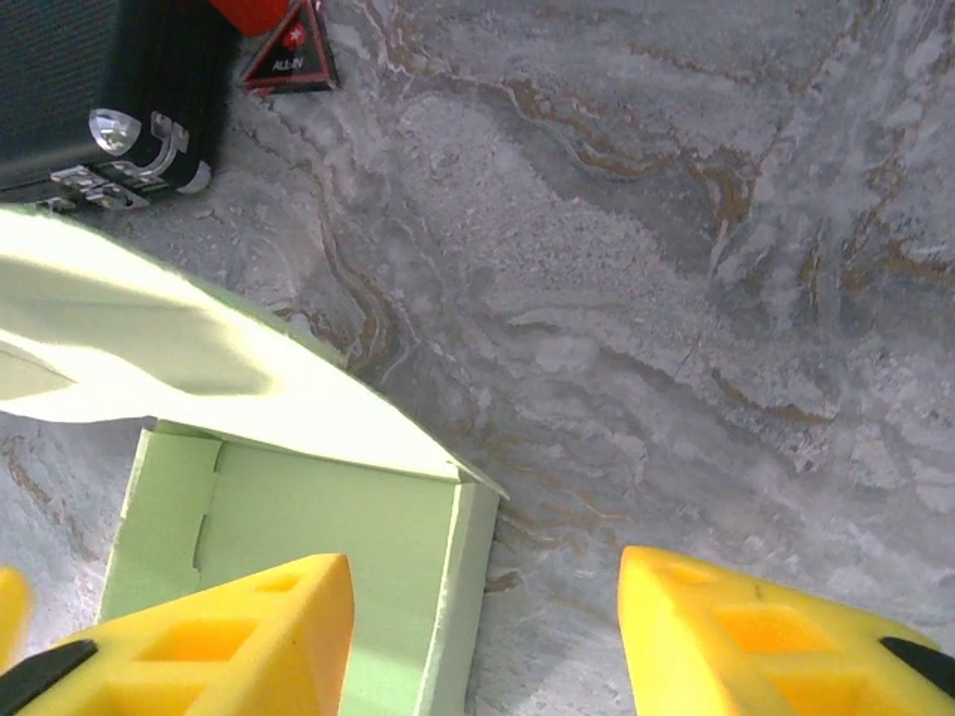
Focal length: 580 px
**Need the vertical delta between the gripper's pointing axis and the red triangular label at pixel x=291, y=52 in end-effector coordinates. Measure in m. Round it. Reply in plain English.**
To bring the jaws onto the red triangular label at pixel x=291, y=52 vertically in the wrist view, the gripper should travel 0.09 meters up.

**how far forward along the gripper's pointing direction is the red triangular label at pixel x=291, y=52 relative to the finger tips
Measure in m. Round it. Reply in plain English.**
For the fingertips to be even with the red triangular label at pixel x=291, y=52, the arm must advance 0.29 meters.

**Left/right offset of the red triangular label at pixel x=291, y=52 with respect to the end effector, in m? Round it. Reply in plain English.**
The sideways correction needed to align the end effector with the red triangular label at pixel x=291, y=52 is 0.10 meters left.

